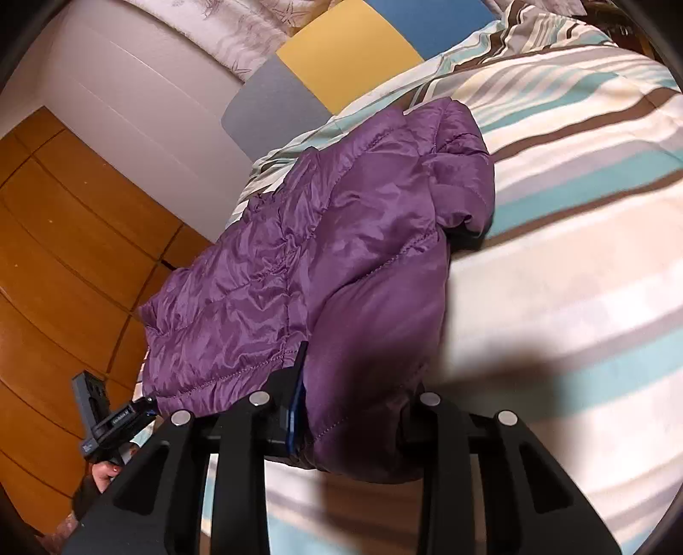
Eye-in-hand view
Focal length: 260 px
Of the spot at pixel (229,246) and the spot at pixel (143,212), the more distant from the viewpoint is the spot at pixel (143,212).
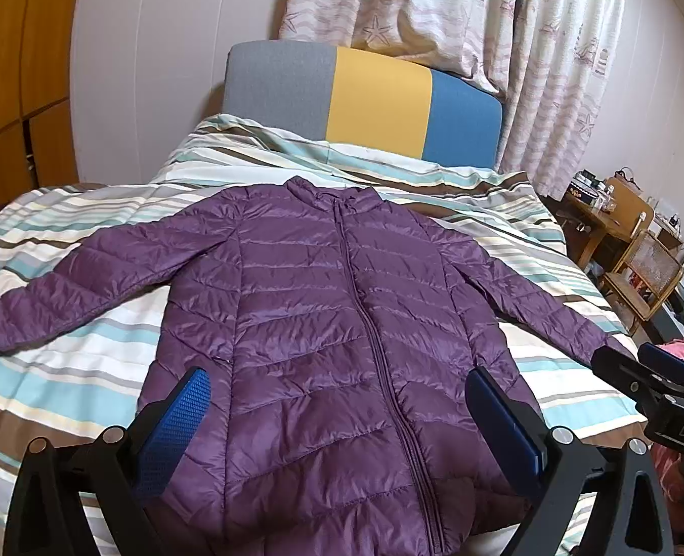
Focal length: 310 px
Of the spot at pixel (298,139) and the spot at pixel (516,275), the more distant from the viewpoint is the spot at pixel (298,139).
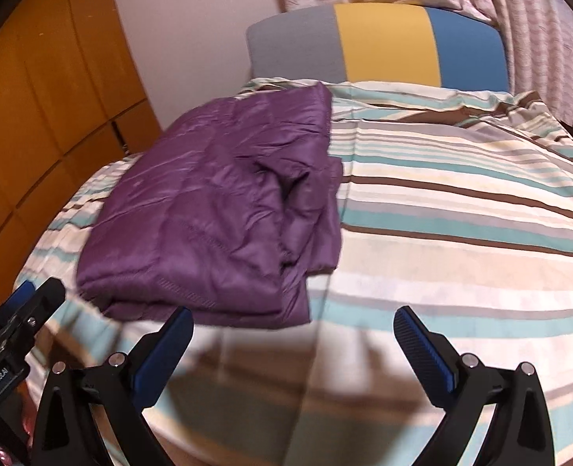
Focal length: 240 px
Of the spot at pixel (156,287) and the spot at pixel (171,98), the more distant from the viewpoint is the spot at pixel (171,98).
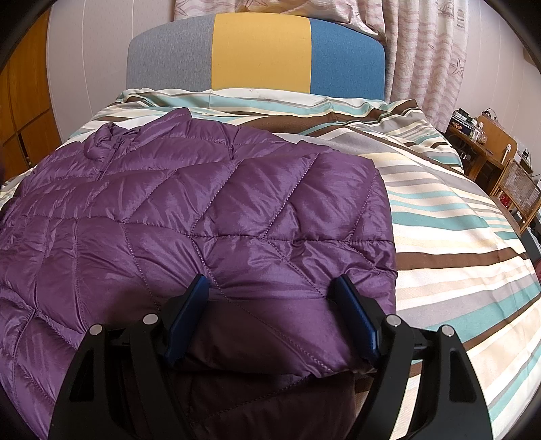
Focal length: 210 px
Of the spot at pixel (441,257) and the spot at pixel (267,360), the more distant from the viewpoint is the spot at pixel (441,257).
